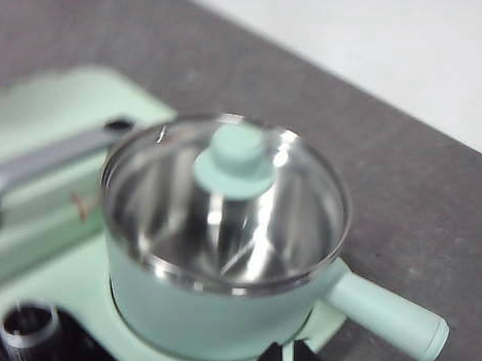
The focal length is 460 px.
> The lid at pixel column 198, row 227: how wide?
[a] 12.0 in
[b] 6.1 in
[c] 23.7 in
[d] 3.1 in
b
